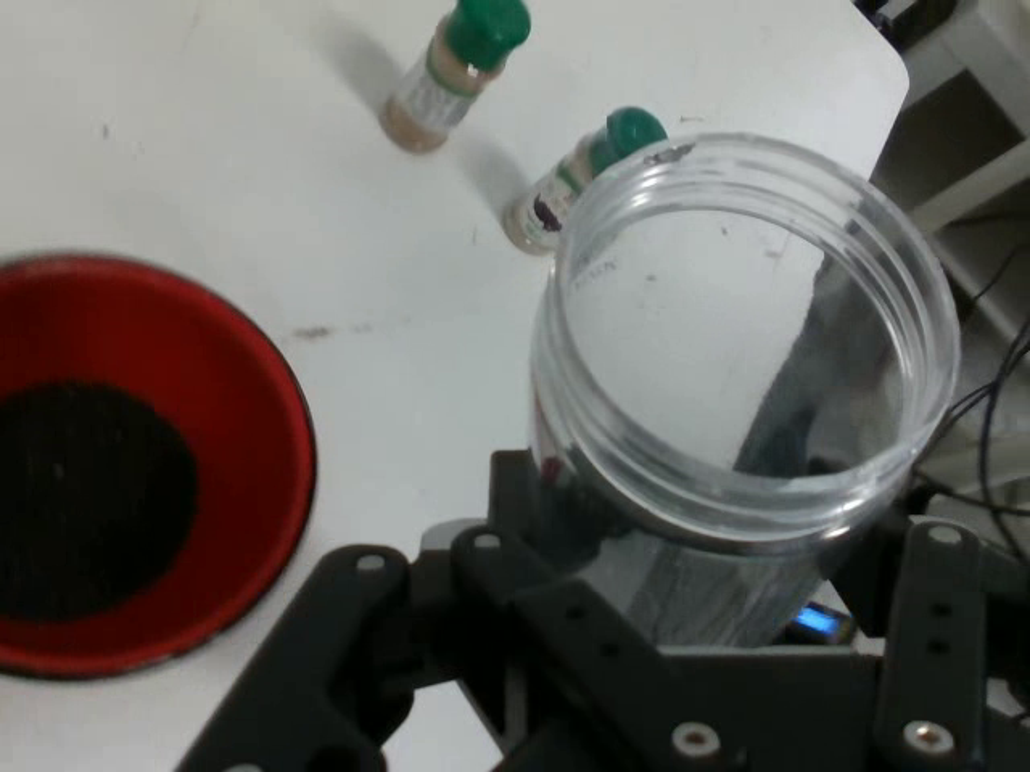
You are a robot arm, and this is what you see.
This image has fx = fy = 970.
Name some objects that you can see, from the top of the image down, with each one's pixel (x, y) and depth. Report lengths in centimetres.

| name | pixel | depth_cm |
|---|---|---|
| spice bottle | [470, 47] | 46.0 |
| spice bottle | [535, 221] | 52.9 |
| red bowl | [158, 336] | 38.8 |
| black granules | [97, 489] | 37.7 |

